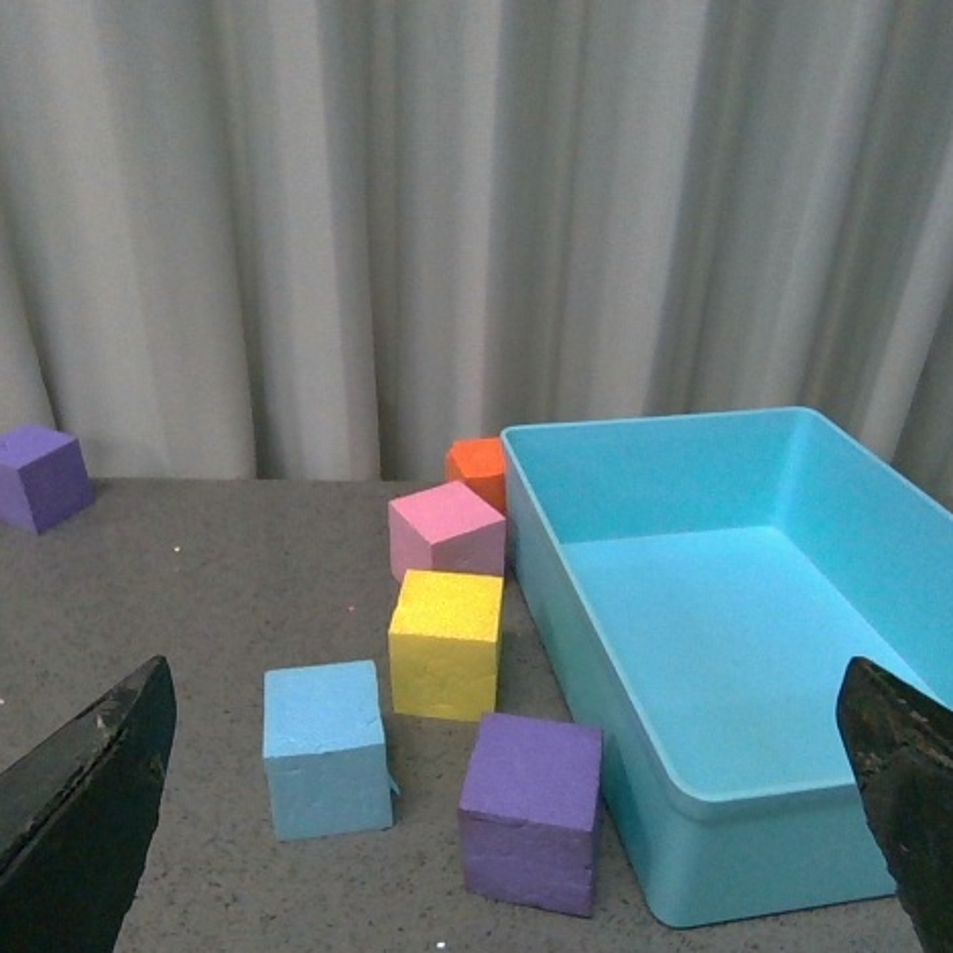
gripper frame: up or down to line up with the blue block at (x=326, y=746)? down
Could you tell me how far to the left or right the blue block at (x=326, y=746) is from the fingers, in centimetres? 5.4 cm left
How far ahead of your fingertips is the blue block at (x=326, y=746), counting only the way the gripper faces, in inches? 7.5 in
